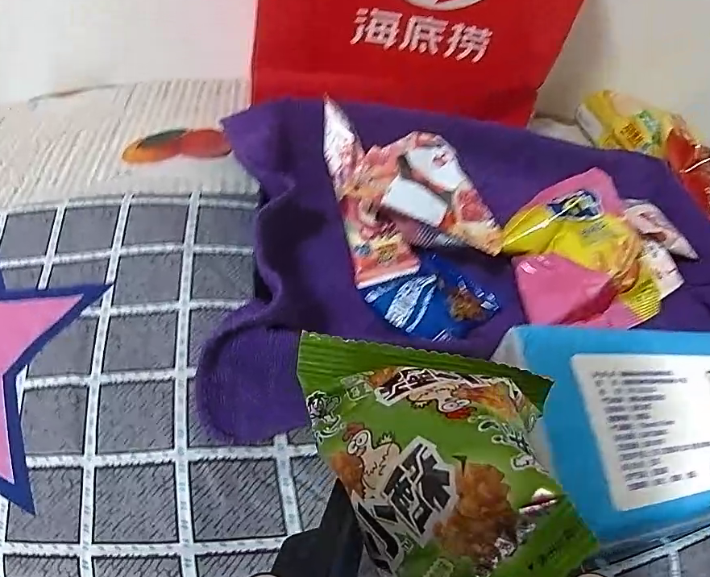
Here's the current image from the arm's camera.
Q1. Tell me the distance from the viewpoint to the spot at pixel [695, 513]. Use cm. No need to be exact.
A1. approximately 14 cm

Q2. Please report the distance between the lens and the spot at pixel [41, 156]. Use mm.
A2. approximately 315 mm

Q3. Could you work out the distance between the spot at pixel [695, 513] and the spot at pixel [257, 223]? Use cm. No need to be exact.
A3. approximately 22 cm

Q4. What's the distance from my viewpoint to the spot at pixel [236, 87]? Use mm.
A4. approximately 414 mm

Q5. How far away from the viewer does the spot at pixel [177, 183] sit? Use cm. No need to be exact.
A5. approximately 31 cm

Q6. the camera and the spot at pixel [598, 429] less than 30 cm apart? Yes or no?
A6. yes

